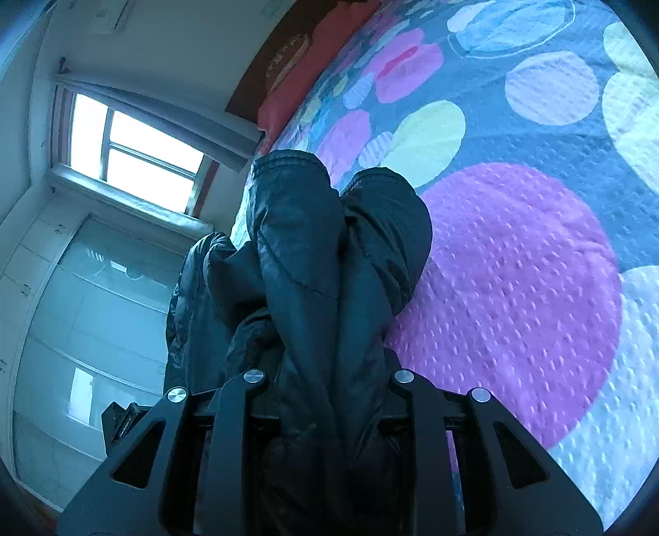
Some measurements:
[request] What's the distance to pixel (186, 246) from the camera position? A rough figure will do.
[reply] 217 centimetres
[request] how much farther is pixel (236, 149) compared to pixel (469, 326)
A rough figure will do.
[reply] 132 centimetres
[request] camera to pixel (542, 237) distance pls
A rough figure will do.
[reply] 9 centimetres
